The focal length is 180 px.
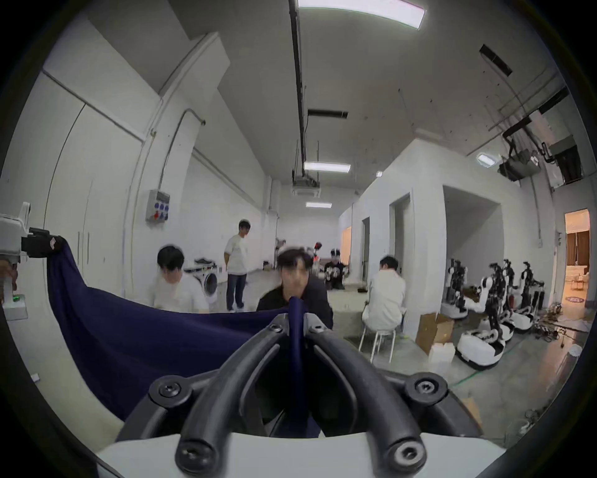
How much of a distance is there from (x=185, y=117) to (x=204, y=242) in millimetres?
2951

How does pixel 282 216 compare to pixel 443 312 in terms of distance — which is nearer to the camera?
pixel 443 312

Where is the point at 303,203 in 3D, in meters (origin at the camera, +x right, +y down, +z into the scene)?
(0.280, -1.869, 9.080)

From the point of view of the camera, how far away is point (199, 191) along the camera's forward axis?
3.662 m

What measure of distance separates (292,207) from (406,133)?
636.4cm

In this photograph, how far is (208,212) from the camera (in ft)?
13.720

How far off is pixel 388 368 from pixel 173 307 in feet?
7.088

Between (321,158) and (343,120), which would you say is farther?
(321,158)

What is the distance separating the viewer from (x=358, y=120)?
456.5 centimetres

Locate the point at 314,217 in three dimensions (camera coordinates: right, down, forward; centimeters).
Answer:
(79.9, -113.5, 896.7)

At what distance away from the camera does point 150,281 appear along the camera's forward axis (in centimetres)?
163.0

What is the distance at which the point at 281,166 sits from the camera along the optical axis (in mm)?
8326

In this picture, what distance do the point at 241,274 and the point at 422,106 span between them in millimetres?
6192

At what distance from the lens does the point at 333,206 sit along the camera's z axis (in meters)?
8.890

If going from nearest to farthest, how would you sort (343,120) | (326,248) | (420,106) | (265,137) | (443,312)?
(443,312) → (420,106) → (343,120) → (265,137) → (326,248)

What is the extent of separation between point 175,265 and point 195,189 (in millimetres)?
3152

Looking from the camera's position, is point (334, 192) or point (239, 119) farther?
point (334, 192)

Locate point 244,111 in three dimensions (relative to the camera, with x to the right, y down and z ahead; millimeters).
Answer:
(-1659, -3939, 4344)

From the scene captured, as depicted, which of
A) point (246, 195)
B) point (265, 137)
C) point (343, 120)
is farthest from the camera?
point (246, 195)

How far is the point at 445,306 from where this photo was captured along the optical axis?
8.477 feet

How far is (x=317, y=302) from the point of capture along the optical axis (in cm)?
103.6

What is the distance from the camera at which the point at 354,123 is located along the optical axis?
4.736 meters

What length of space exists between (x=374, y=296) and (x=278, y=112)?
5.446m
